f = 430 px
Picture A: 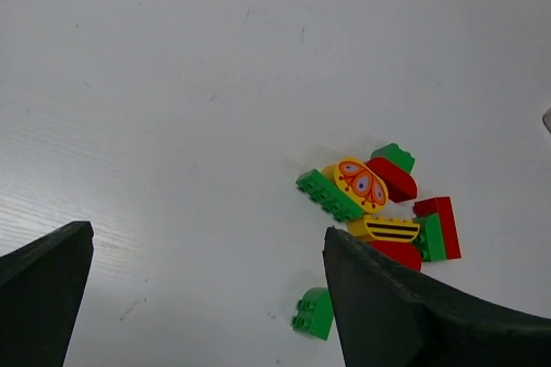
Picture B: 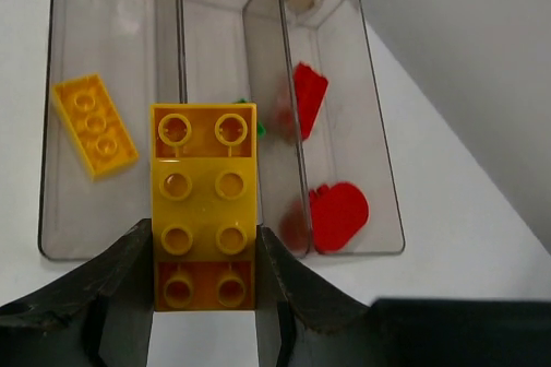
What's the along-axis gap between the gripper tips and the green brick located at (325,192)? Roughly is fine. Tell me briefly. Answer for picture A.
About 7 in along the axis.
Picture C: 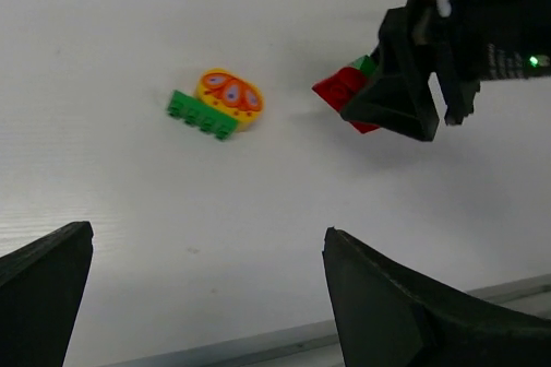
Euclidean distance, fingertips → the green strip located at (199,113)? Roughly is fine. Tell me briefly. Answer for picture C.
10 in in a straight line.
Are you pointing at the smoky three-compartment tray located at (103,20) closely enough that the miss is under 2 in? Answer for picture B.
nope
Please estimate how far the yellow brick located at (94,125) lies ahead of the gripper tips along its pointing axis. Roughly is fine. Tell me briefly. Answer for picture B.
5 in forward.
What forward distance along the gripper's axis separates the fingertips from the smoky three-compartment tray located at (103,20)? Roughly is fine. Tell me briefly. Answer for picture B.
The smoky three-compartment tray located at (103,20): 8 in.
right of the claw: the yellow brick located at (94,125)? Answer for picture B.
nope
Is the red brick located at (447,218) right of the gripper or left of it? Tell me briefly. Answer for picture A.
I'd say right.
